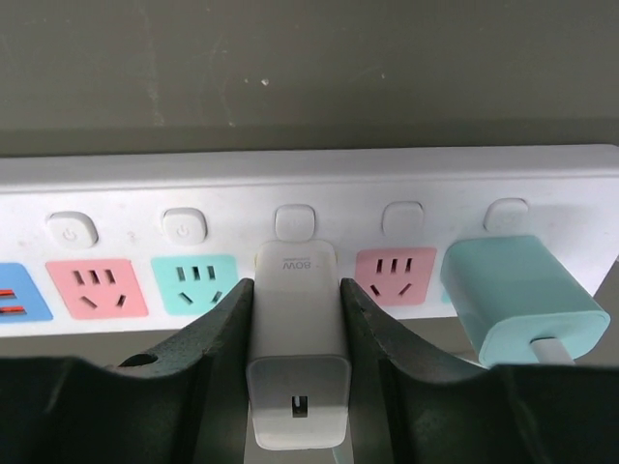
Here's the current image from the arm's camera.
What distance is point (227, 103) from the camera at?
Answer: 146 mm
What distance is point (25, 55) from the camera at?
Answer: 132 mm
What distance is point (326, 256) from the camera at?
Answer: 141 mm
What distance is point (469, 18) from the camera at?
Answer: 134 mm
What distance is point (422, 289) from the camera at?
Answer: 169 mm
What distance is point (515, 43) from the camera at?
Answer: 139 mm
